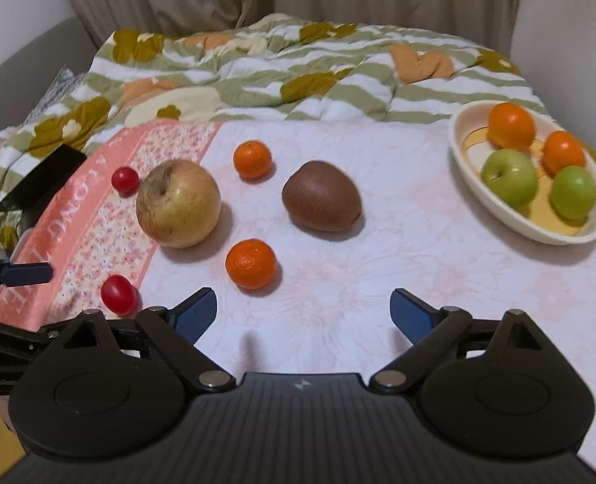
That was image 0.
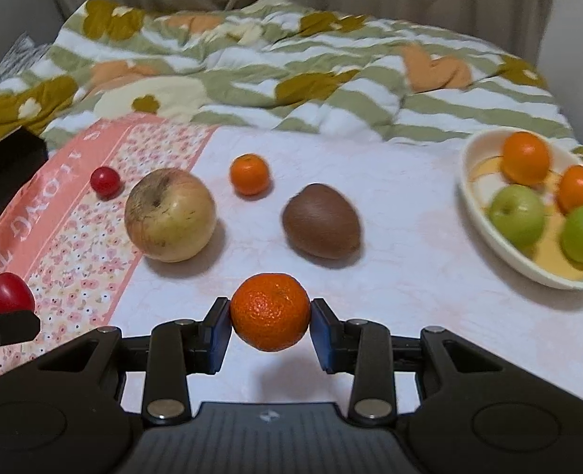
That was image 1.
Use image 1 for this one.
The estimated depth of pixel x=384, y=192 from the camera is 31.3 centimetres.
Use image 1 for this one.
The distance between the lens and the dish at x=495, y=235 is 23.7 centimetres.
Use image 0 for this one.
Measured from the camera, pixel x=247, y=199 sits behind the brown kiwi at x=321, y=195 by 5.1 centimetres.
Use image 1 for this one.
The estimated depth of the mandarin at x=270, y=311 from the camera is 12.7 centimetres.
